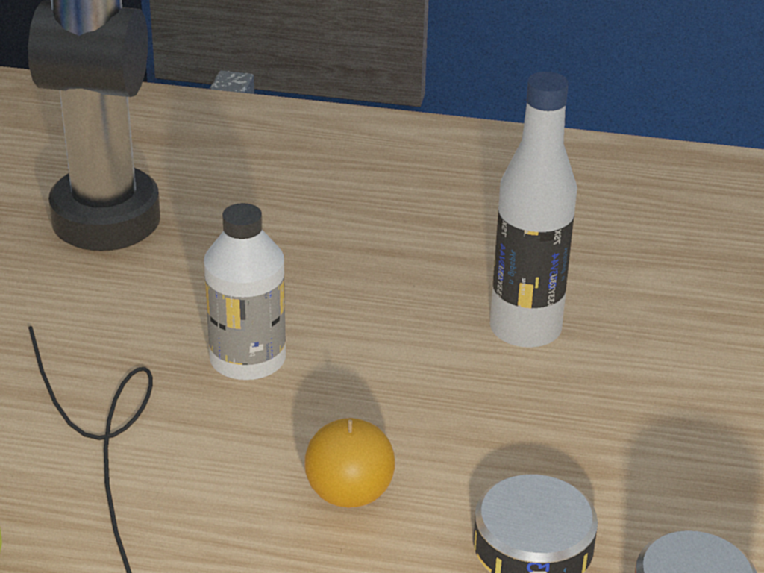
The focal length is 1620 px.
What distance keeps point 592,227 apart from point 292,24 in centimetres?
171.3

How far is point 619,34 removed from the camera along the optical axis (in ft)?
11.148

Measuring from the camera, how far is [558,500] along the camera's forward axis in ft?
3.722

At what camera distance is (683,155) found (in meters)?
1.568

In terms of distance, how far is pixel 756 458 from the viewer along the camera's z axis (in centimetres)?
122.5

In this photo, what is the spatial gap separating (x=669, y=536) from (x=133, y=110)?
2.674 feet

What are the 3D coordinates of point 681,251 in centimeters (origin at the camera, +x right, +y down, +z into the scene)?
(26.6, -3.1, 144.0)

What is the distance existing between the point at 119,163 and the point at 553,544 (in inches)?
20.99

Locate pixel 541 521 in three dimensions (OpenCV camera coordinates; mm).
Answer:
(110, 162, 1117)

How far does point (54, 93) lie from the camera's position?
5.380 ft

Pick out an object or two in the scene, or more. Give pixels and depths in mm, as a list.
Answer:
- bottle (535, 223): 1254 mm

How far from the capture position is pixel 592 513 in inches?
44.31

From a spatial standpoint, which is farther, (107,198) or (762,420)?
(107,198)

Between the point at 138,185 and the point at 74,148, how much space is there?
8.1 cm

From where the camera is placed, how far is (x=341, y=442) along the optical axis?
1.143 metres

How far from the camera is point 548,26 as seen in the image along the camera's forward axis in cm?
342.1

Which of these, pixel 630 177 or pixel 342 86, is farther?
pixel 342 86

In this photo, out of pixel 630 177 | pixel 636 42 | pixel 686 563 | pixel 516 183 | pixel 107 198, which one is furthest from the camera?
pixel 636 42
